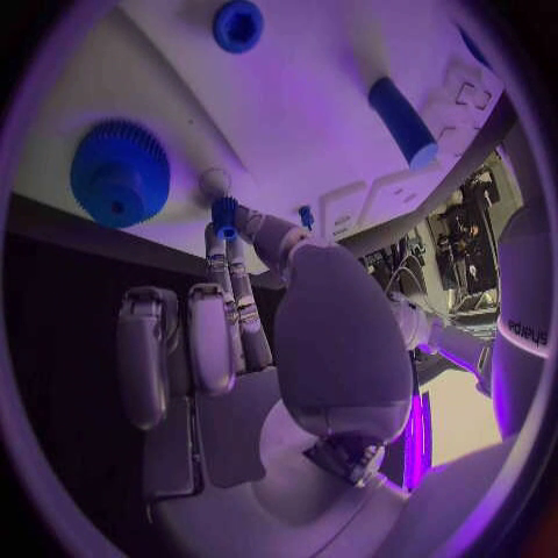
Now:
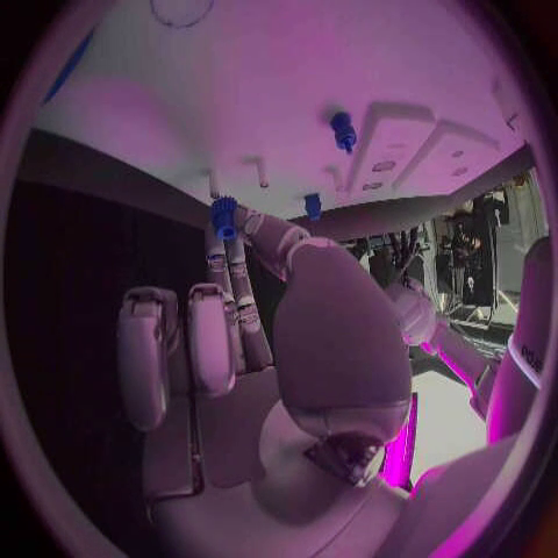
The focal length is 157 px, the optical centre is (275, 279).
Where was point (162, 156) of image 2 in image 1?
[197, 245]
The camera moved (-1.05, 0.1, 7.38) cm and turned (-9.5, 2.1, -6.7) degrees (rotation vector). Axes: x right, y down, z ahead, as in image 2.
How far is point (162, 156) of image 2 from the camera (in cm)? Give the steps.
In image 1: (197, 245)
Lens distortion: too large to triangulate
Estimated depth ~ 7.9 cm
